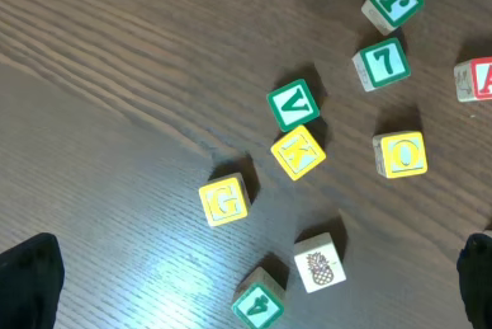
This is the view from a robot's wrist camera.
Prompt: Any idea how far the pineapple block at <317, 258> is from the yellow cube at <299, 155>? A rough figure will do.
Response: 0.08 m

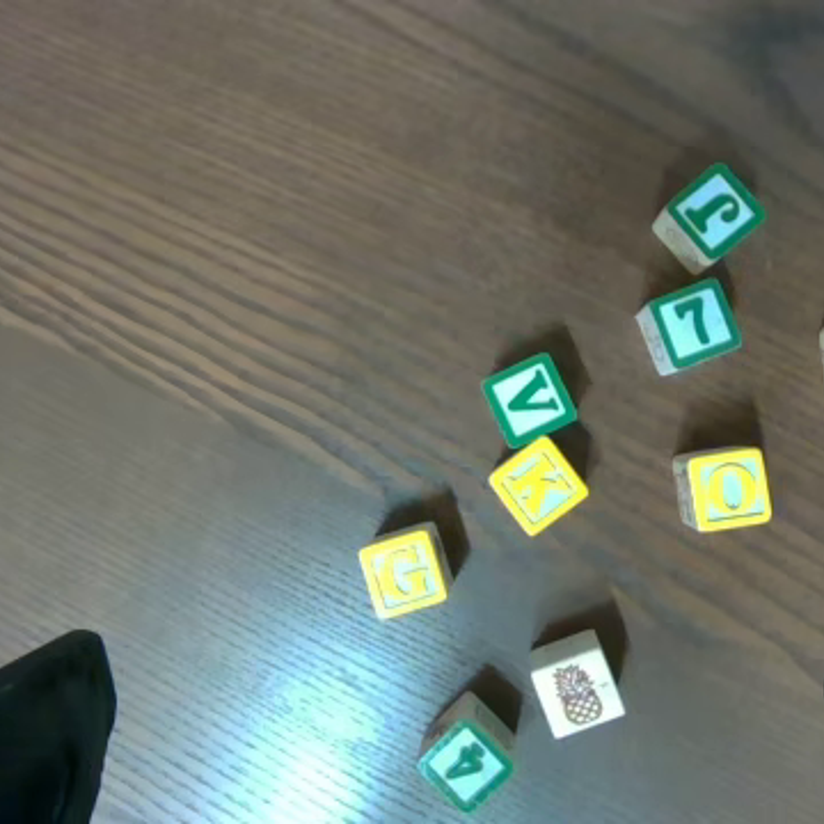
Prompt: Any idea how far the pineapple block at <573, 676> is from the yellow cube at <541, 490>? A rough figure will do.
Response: 0.08 m

